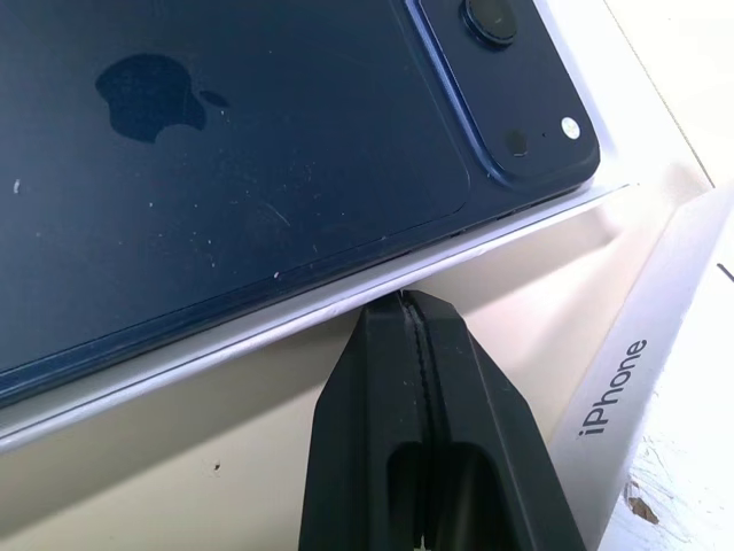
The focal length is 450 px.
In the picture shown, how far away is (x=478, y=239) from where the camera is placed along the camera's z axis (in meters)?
0.102

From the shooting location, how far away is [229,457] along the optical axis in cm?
9.0

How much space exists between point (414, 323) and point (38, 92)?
7.2 cm

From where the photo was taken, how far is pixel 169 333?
0.069 m

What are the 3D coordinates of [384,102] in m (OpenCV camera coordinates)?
(0.005, -0.036, 0.095)

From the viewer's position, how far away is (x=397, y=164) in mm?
92

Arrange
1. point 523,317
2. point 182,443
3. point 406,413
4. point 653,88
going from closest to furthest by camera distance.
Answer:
point 406,413, point 182,443, point 523,317, point 653,88

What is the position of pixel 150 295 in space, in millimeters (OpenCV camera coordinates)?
(-32, 3, 69)

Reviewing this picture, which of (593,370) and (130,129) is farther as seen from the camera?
(593,370)

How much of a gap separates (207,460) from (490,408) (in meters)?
0.058

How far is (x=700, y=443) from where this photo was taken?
0.401 ft

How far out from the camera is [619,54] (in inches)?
7.21

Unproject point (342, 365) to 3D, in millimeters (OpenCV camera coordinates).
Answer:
(-3, 14, 73)

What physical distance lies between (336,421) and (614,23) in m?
0.207

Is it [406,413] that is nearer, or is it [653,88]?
[406,413]

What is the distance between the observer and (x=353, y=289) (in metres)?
0.086

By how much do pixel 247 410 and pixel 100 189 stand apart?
49mm

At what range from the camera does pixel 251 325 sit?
7.8cm

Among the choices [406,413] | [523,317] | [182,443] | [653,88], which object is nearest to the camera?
[406,413]

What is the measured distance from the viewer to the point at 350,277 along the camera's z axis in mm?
87

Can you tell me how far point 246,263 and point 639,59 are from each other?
194mm

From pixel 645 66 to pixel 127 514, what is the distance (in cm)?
23.0
